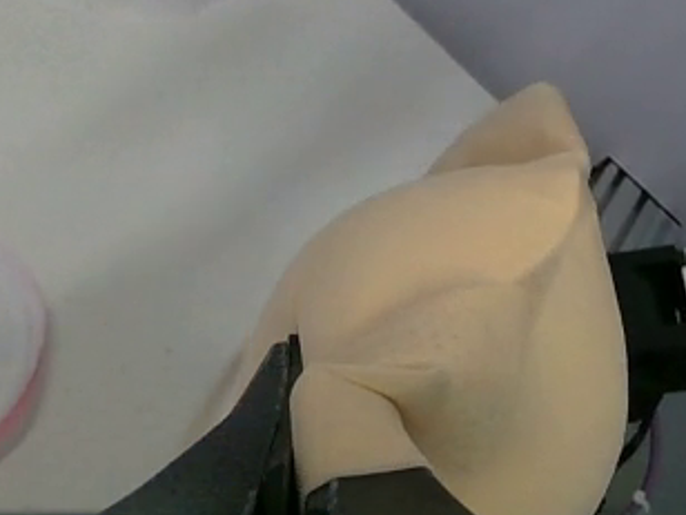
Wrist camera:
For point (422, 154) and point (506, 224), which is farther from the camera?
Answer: Point (422, 154)
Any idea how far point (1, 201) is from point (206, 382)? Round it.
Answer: 6 inches
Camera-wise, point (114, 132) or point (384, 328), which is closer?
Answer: Point (384, 328)
